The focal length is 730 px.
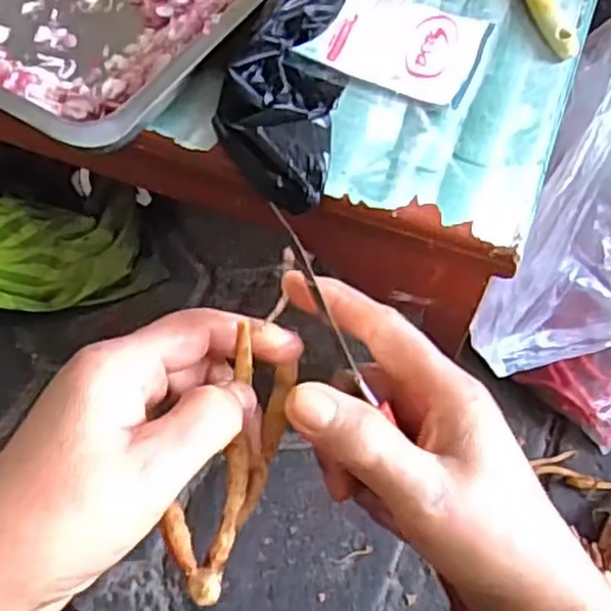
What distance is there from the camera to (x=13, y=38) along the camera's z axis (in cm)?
50.2

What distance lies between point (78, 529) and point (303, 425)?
0.08m

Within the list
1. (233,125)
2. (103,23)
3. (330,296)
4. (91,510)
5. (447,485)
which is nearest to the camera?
(91,510)

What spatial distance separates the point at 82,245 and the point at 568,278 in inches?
18.92

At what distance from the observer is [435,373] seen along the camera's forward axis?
10.72 inches

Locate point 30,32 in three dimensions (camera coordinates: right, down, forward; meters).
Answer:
(-0.191, -0.190, 0.506)

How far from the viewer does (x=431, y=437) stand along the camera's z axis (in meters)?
0.27

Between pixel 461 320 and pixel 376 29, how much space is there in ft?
0.70

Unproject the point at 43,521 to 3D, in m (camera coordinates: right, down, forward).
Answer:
(-0.077, 0.063, 0.219)

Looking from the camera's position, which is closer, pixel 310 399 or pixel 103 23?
pixel 310 399

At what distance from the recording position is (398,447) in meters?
0.26

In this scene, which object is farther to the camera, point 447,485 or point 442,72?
point 442,72

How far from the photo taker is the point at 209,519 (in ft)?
2.27

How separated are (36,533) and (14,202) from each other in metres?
0.63

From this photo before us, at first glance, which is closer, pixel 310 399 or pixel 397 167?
pixel 310 399

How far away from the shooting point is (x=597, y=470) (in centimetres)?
71.5

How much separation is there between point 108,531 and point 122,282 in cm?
59.0

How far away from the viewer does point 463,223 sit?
0.44 meters

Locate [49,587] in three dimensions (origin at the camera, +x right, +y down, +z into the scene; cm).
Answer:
(-7.6, 8.4, 22.2)

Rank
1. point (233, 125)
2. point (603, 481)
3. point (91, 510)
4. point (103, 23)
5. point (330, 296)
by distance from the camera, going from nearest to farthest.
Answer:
point (91, 510) → point (330, 296) → point (233, 125) → point (103, 23) → point (603, 481)

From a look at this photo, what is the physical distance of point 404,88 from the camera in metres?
0.48

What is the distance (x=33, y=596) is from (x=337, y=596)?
1.608ft

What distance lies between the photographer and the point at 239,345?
0.28m
